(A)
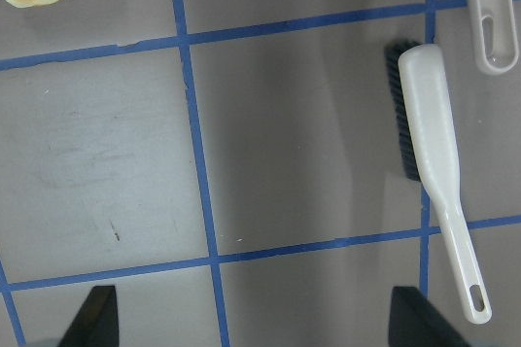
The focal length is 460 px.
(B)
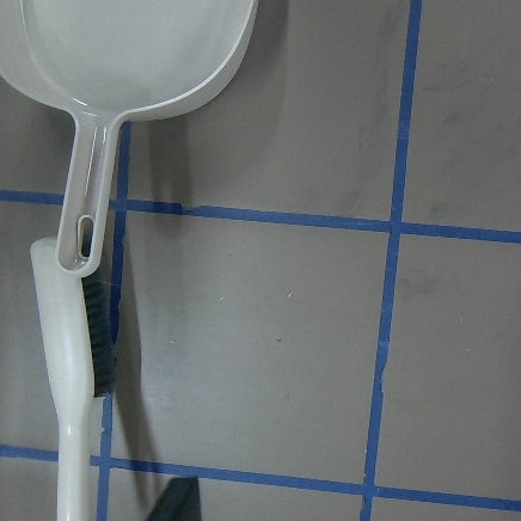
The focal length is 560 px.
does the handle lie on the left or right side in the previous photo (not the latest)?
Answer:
Right.
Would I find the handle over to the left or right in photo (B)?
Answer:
Left.
